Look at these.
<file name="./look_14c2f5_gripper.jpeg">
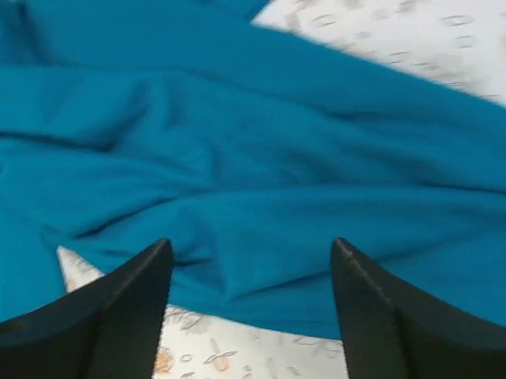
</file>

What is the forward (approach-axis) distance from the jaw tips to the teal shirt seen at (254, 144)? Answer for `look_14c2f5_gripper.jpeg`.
roughly 10.2 cm

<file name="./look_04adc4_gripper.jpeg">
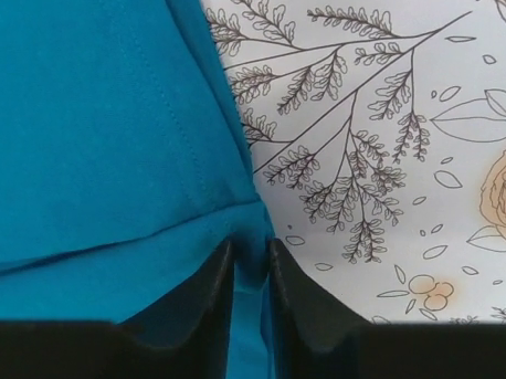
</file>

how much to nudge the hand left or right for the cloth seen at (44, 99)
left 7.1 cm

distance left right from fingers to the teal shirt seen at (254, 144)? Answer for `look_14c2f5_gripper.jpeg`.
right 0.1 cm

